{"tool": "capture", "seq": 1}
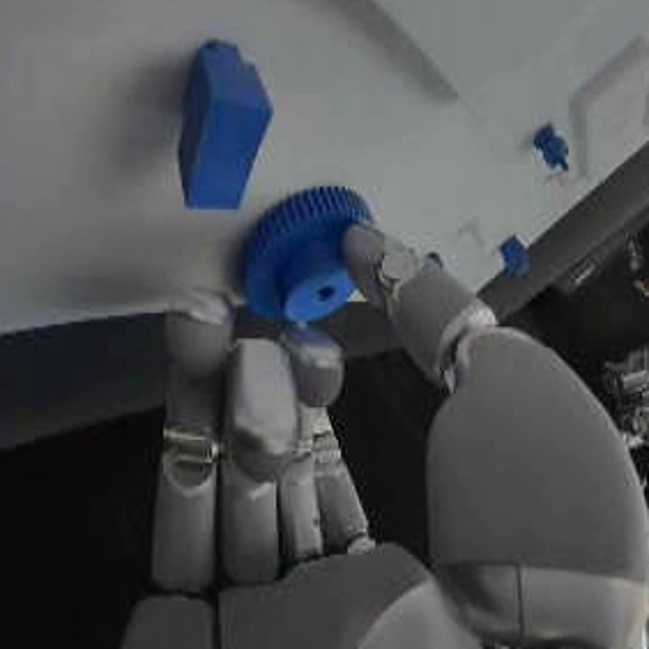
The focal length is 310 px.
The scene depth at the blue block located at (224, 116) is 5.1 cm.
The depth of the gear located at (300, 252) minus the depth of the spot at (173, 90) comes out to 5.2 cm.
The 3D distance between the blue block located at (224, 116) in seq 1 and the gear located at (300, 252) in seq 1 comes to 6.7 cm.
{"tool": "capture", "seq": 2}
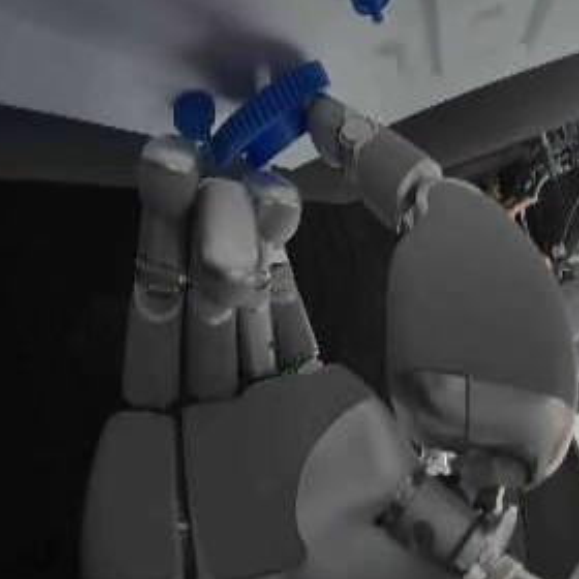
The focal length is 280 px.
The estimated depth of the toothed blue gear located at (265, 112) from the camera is 10.2 cm.
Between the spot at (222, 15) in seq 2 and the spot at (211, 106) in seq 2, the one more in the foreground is the spot at (222, 15) in seq 2.
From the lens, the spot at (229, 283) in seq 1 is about 13.6 cm away.
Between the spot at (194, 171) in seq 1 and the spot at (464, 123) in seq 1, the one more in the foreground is the spot at (194, 171) in seq 1.
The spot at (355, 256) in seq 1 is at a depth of 10.7 cm.
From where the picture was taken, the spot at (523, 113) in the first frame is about 11.4 cm away.
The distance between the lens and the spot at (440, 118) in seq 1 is 10.6 cm.
